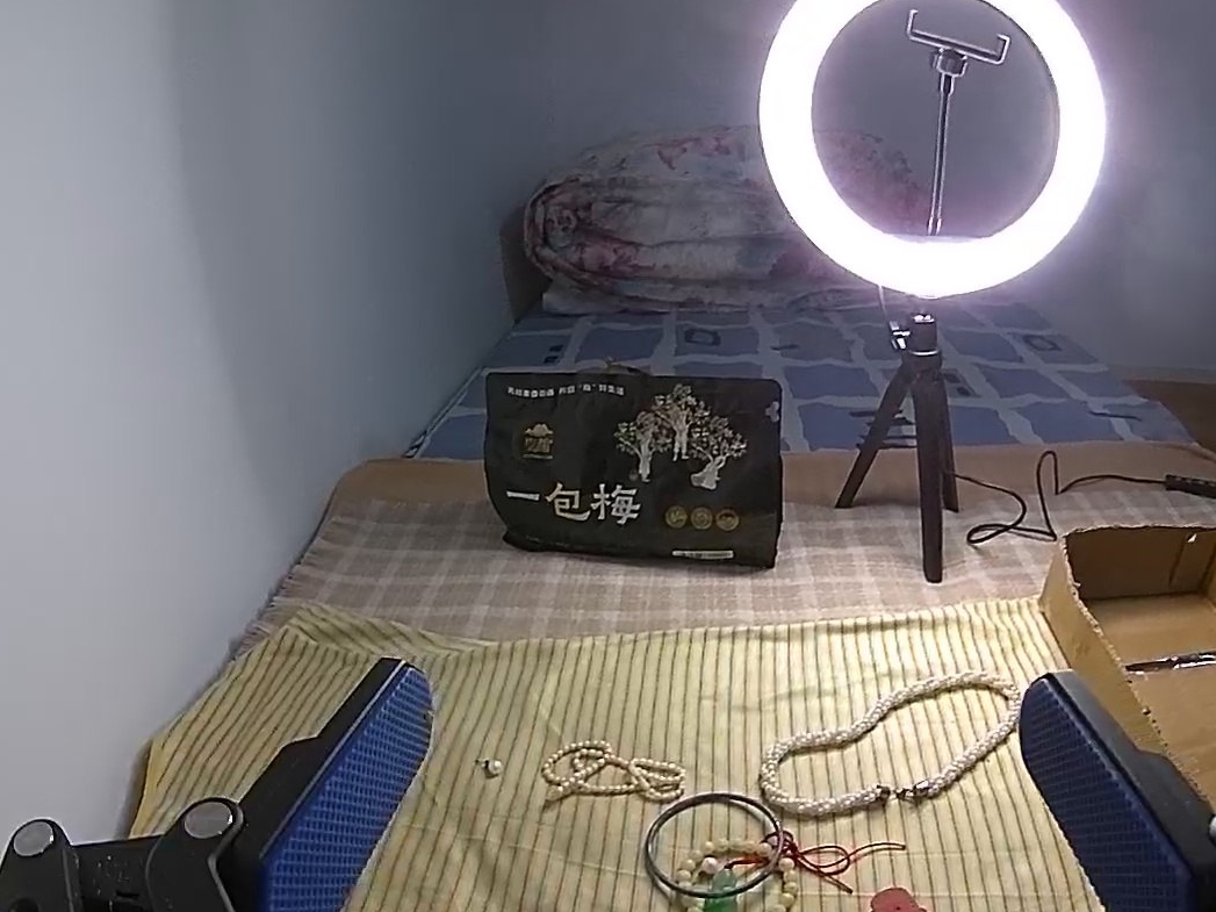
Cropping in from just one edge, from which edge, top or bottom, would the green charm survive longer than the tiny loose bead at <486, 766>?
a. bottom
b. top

b.

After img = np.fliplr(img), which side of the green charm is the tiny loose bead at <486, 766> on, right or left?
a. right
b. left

a.

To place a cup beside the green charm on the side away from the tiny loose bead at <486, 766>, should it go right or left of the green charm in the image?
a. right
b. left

a.

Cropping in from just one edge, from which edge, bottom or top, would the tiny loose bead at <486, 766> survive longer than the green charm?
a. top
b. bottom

b.

